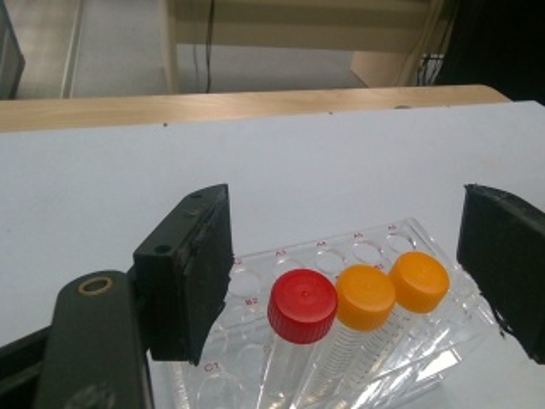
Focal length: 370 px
I'm about to grab the red cap seen at (302, 304). How wide is it in metres?
The red cap seen at (302, 304) is roughly 0.020 meters across.
